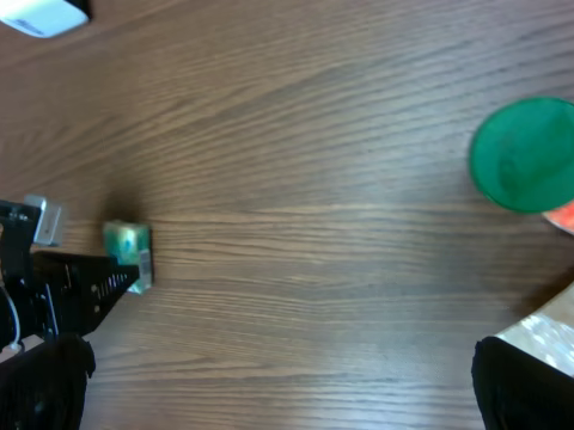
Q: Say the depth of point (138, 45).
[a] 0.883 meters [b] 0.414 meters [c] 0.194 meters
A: [b] 0.414 meters
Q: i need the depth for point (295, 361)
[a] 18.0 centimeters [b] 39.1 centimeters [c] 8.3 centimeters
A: [b] 39.1 centimeters
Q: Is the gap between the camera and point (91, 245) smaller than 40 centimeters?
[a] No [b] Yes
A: [a] No
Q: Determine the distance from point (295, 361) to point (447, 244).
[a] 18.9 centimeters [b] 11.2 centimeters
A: [a] 18.9 centimeters
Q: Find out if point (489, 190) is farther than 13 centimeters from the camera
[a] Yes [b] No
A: [a] Yes
